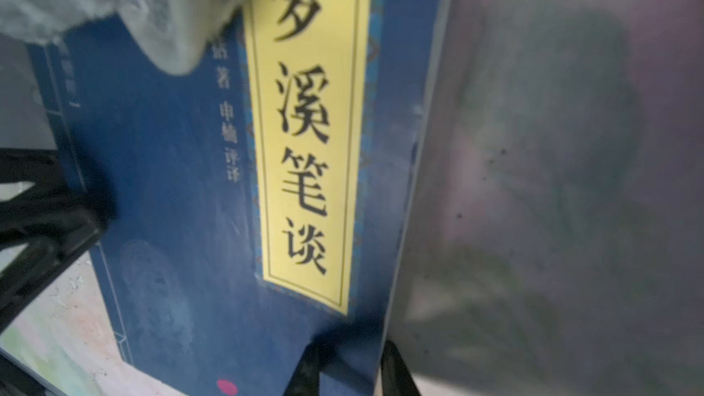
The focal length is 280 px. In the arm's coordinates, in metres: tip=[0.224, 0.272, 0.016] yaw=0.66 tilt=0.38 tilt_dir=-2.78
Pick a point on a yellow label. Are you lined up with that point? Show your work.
Yellow label: at (305, 19)
Going straight down, the gripper lands at: (341, 348)
Error right in the image ≈ -0.004 m
Error up in the image ≈ 0.091 m
Image right, in the arm's axes = (cos(yaw), sin(yaw)) = (cos(0.66), sin(0.66)) = (0.790, 0.613)
Image up, in the arm's axes = (-sin(yaw), cos(yaw)) = (-0.613, 0.790)
Move = error right × image right + error up × image up = -0.004 × (0.790, 0.613) + 0.091 × (-0.613, 0.790) = (-0.059, 0.069) m
Goal = tip + move = (0.224, 0.272) + (-0.059, 0.069) = (0.165, 0.341) m
Length of the move = √((-0.059)² + 0.069²) = 0.091 m
Lined up (within 0.02 m)? 0.091 ≥ 0.02, so no
